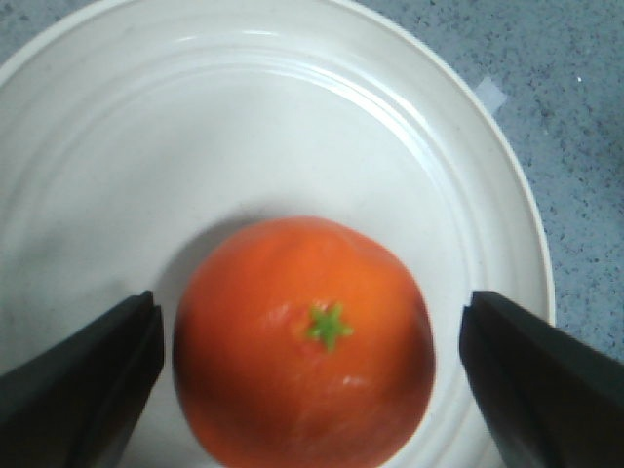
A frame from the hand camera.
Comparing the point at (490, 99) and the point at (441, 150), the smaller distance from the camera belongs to the point at (441, 150).
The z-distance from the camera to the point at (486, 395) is 97 mm.
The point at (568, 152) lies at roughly 239 mm from the camera.
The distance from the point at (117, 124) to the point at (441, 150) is 122 mm.
